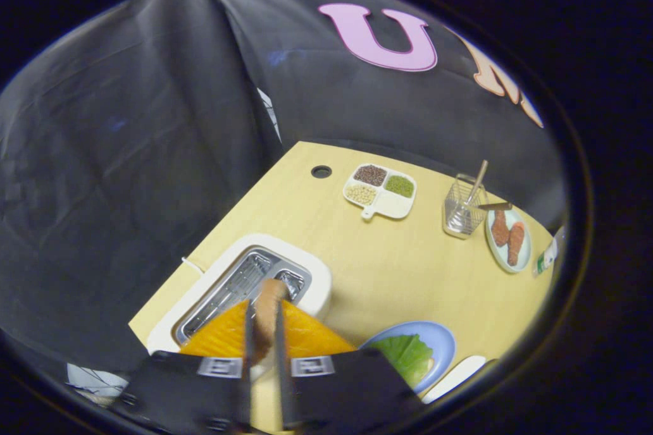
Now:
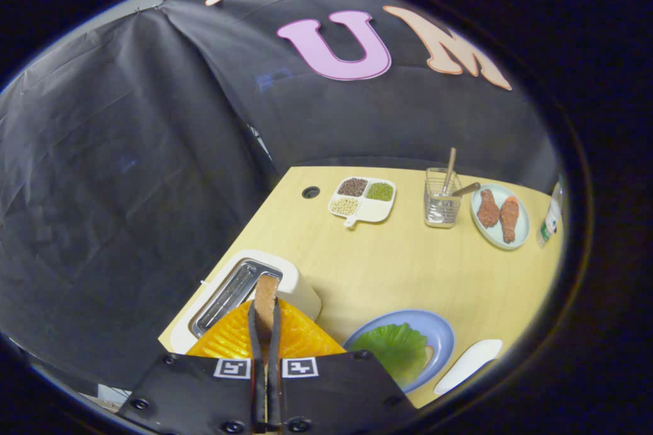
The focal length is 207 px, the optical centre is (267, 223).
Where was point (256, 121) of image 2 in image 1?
[270, 89]
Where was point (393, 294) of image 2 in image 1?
[404, 302]
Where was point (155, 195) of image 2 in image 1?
[142, 153]
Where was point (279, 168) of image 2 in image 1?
[284, 140]
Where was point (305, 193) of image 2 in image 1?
[314, 172]
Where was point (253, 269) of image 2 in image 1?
[261, 260]
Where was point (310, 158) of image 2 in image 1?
[322, 136]
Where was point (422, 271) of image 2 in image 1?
[435, 280]
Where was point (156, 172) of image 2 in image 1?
[147, 126]
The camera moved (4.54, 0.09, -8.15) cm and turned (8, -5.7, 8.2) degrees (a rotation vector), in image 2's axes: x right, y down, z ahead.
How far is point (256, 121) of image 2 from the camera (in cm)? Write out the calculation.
Match in image 1: (270, 89)
Lens distortion: too large to triangulate
Depth by eye ≈ 64.1 cm
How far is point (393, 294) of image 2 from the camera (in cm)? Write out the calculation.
Match in image 1: (404, 302)
Lens distortion: too large to triangulate
Depth by eye ≈ 29.4 cm
